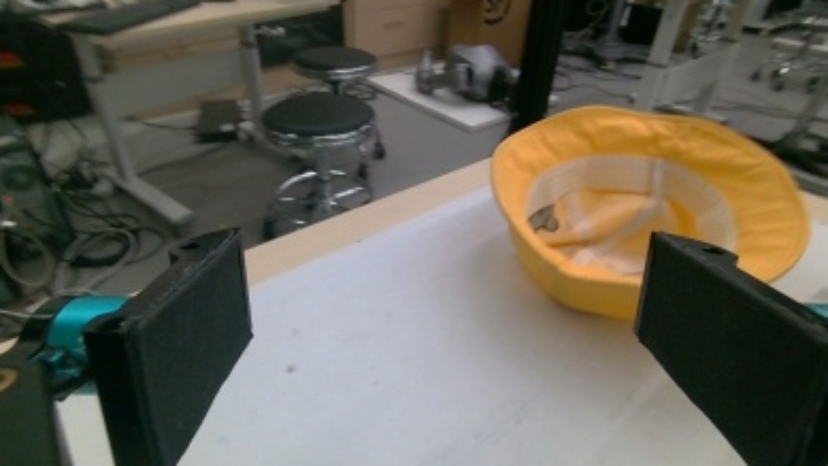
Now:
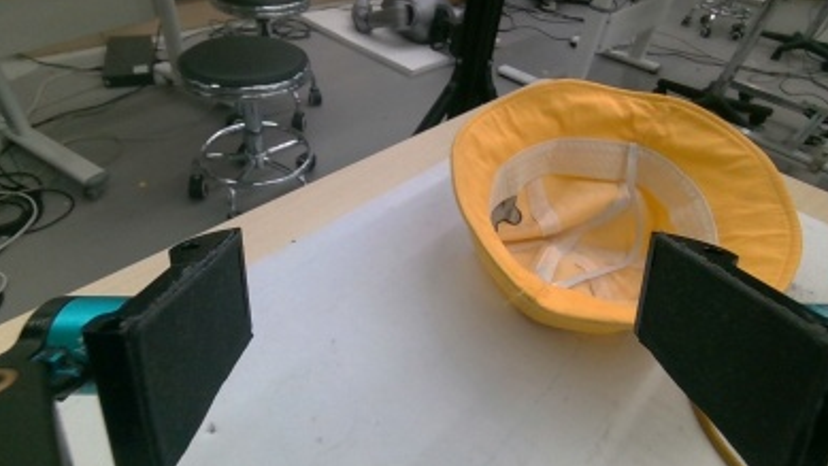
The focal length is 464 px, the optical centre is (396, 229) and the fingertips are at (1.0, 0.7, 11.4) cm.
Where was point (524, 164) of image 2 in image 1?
[559, 177]
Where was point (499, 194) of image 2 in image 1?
[536, 202]
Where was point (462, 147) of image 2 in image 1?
[502, 159]
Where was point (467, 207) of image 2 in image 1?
[505, 204]
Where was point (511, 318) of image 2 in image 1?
[546, 305]
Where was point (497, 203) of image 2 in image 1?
[534, 209]
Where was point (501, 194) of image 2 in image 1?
[538, 202]
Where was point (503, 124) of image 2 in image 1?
[539, 143]
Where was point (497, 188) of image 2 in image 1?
[534, 195]
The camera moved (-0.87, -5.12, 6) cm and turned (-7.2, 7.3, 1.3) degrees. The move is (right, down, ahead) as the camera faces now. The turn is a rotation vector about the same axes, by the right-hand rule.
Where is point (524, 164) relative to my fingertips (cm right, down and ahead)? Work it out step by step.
In image 1: (559, 177)
Lens distortion: small
With the camera's turn undone = (559, 177) rotated by (7.2, -7.3, -1.3) degrees = (496, 117)
Shift in y = 117 - 164 = -47 px
Pixels from centre = 117 - 229 = -112 px
Depth = (focal length * move down - pixels from centre * move ahead) / shift = (464 * (-5.12) - (-112) * 6) / (-47) = (-2375.68 - (-672)) / (-47) = -1703.68 / (-47) = 36.2 cm
Right of the camera = (x - centre x) * depth / focal length = (524 - 396) * 36.2 / 464 = 10.0 cm
Down from the camera = (y - centre y) * depth / focal length = (164 - 229) * 36.2 / 464 = -5.1 cm
Offset = (right, down, depth) - fingertips = (10.0, -5.1, 36.2) - (1.0, 0.7, 11.4) = (9.0, -5.8, 24.8) cm
Between the fingers? no
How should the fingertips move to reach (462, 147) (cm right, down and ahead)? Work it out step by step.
In image 1: (502, 159)
Lens distortion: small
With the camera's turn undone = (502, 159) rotated by (7.2, -7.3, -1.3) degrees = (441, 98)
Shift in y = 98 - 147 = -49 px
Pixels from centre = 98 - 229 = -131 px
Depth = (focal length * move down - pixels from centre * move ahead) / shift = (464 * (-5.12) - (-131) * 6) / (-49) = (-2375.68 - (-786)) / (-49) = -1589.68 / (-49) = 32.4 cm
Right of the camera = (x - centre x) * depth / focal length = (462 - 396) * 32.4 / 464 = 4.6 cm
Down from the camera = (y - centre y) * depth / focal length = (147 - 229) * 32.4 / 464 = -5.7 cm
Offset = (right, down, depth) - fingertips = (4.6, -5.7, 32.4) - (1.0, 0.7, 11.4) = (3.6, -6.4, 21.0) cm
Between the fingers? no
